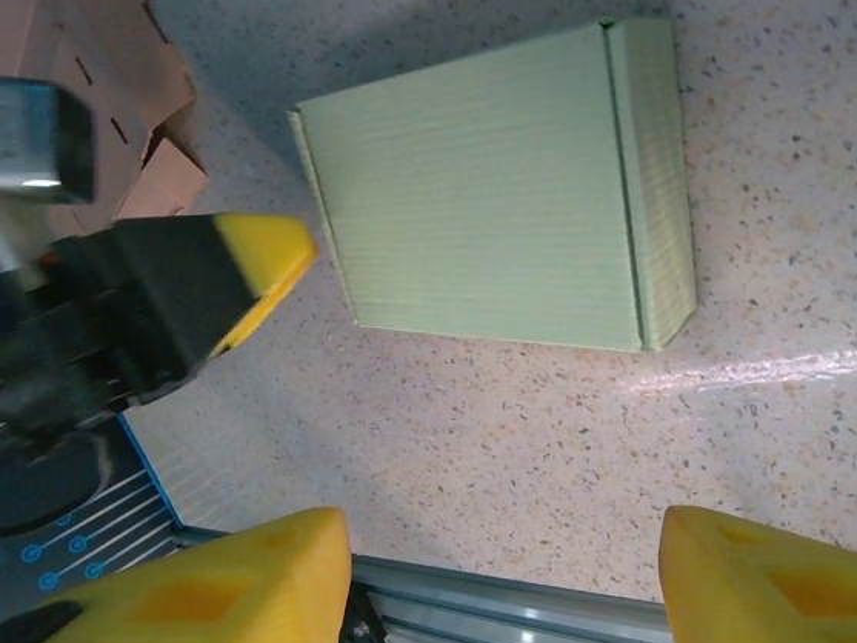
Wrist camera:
In the approach direction, what's the distance between the fingertips and the box at x=493, y=193 (mm)? Return JSON.
Answer:
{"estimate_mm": 134}
Would the tool's pointing direction hit within 8 mm of the box at x=493, y=193? Return JSON.
Answer:
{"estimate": false}
